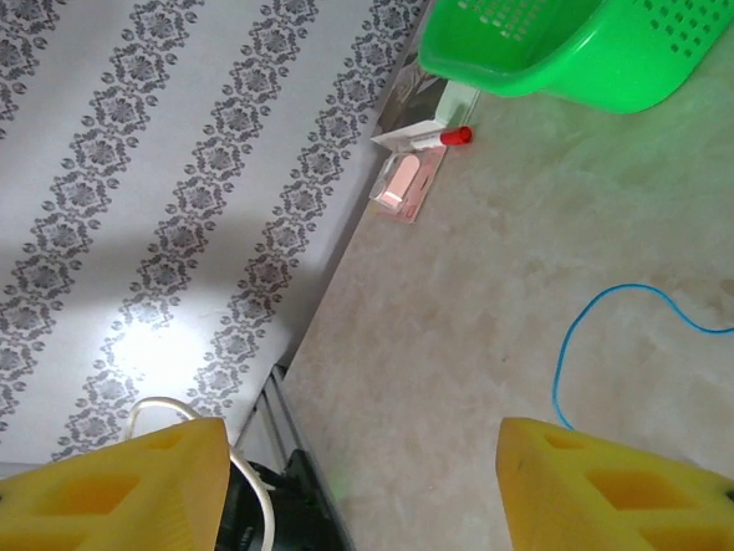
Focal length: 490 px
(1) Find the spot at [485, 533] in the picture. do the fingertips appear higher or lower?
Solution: Higher.
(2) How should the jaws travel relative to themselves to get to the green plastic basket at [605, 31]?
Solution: 12.0 cm right, then 6.9 cm up, then 19.2 cm forward.
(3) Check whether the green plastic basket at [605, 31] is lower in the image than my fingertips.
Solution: No.
